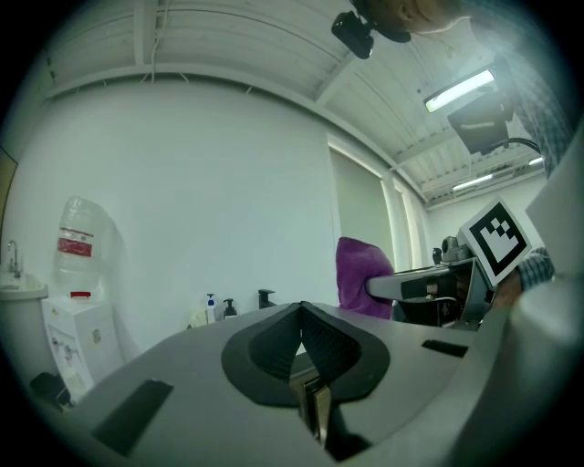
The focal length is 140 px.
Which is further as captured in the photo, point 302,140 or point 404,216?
point 404,216

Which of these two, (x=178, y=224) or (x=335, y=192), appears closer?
(x=178, y=224)

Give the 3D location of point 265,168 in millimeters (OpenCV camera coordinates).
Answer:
(-222, -497, 986)

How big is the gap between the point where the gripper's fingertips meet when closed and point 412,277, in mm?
118

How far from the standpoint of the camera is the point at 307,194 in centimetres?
113.7

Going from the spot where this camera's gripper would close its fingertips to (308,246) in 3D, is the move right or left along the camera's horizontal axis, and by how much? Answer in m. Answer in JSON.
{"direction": "right", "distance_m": 0.106}

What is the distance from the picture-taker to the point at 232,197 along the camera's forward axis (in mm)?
829

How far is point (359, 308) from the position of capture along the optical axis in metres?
0.159

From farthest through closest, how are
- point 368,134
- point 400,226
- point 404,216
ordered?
point 404,216, point 400,226, point 368,134

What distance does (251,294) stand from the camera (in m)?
0.777

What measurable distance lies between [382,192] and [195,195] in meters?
2.934

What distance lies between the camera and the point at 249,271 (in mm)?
800

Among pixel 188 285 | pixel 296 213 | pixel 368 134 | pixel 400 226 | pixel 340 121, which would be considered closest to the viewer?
pixel 188 285

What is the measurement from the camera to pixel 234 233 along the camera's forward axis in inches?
31.36

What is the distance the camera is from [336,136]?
1620 millimetres

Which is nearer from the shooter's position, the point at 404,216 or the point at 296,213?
the point at 296,213

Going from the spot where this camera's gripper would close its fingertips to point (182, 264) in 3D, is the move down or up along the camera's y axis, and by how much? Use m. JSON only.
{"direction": "down", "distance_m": 0.116}

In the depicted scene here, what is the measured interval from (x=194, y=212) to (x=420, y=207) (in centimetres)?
532.2

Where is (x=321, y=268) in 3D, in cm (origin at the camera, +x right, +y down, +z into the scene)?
(22.1, 28.6, 107.5)

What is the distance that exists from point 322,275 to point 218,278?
29.73 inches

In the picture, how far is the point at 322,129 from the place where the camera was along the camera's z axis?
58.92 inches

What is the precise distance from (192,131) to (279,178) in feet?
2.536

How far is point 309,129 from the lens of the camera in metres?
1.365

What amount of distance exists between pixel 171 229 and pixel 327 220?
114.3 cm

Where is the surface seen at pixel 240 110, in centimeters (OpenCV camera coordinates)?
(-48.9, -111.9, 96.5)

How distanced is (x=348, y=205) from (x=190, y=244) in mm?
1678

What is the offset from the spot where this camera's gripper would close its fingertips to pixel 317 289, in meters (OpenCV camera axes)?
(0.171, 0.387, 0.908)
